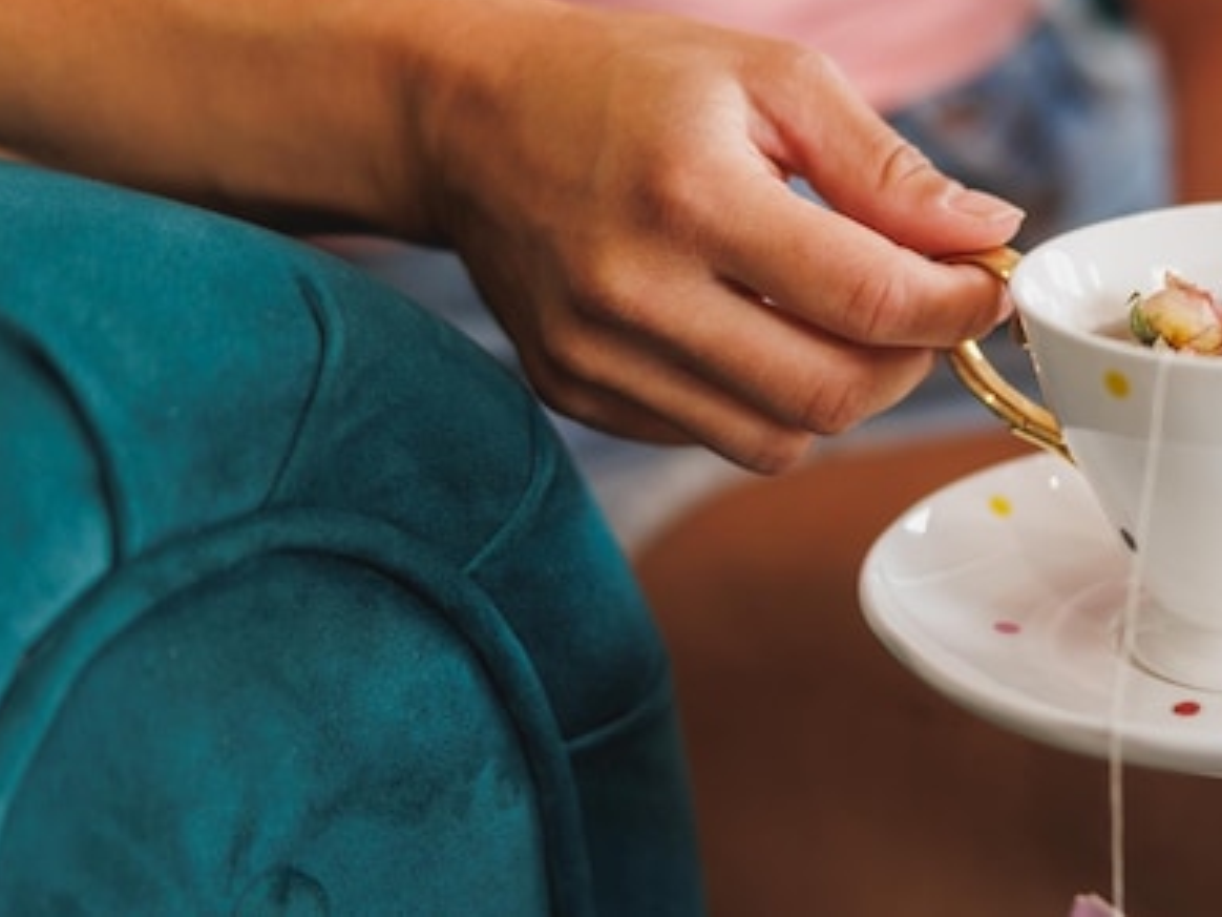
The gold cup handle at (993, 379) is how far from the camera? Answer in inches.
about 26 in
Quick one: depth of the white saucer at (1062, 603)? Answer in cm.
about 66 cm
